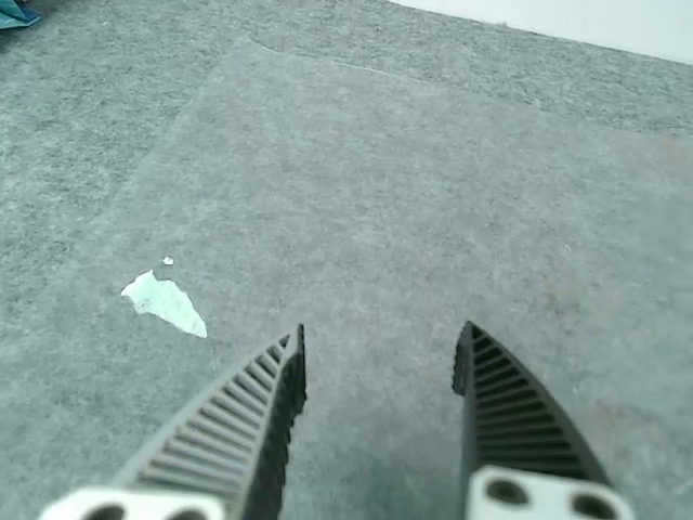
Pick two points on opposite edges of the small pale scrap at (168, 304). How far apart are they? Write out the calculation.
Actual span ≈ 1.6 cm
Edges: (161, 318), (178, 287)
Span in pixels = √((178 − 161)² + (318 − 287)²) = 35 px
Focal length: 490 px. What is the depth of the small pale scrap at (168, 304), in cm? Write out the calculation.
Distance from the camera = focal length × actual span ÷ span in pixels = 490 × 1.6 ÷ 35 = 22.4 cm
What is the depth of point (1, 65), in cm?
31.4
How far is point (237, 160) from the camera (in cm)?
27.9
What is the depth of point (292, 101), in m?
0.316
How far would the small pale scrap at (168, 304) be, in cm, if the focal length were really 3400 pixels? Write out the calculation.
Distance from the camera = focal length × actual span ÷ span in pixels = 3400 × 1.6 ÷ 35 = 155.4 cm
